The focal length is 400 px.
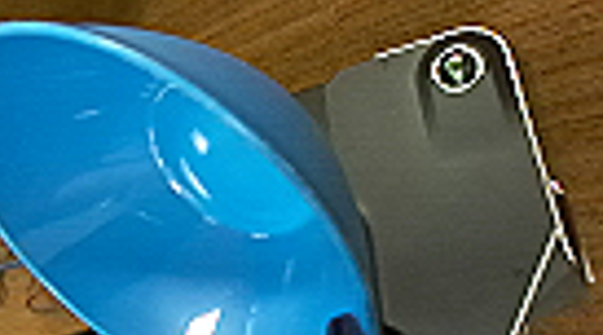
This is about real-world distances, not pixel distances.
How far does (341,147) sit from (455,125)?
144mm

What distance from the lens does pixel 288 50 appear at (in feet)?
2.68

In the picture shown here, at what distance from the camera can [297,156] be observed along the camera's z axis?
0.321 feet

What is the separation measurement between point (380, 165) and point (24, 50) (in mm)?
418

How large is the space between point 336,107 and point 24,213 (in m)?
0.42

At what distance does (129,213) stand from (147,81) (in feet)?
0.22

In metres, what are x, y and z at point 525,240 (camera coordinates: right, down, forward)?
(0.227, 0.073, 0.405)

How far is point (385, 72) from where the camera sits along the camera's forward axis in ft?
1.68

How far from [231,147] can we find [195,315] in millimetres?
80

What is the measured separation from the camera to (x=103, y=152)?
0.17 m

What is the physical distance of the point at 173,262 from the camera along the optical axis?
0.19 m

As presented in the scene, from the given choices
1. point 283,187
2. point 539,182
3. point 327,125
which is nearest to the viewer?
point 283,187

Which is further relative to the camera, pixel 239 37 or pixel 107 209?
pixel 239 37

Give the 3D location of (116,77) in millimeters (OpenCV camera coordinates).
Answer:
(-71, -35, 152)

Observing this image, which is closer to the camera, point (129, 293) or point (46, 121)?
point (46, 121)

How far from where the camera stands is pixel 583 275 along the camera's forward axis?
443 mm

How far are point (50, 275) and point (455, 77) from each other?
1.410 ft

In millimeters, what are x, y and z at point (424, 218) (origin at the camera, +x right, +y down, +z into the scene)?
(141, 58, 459)

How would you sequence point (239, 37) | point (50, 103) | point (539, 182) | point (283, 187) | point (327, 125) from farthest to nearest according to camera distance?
1. point (239, 37)
2. point (327, 125)
3. point (539, 182)
4. point (283, 187)
5. point (50, 103)

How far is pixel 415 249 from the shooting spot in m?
0.46

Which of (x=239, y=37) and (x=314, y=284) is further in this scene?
(x=239, y=37)

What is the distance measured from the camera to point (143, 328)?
0.18m

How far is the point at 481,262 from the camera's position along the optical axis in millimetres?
423
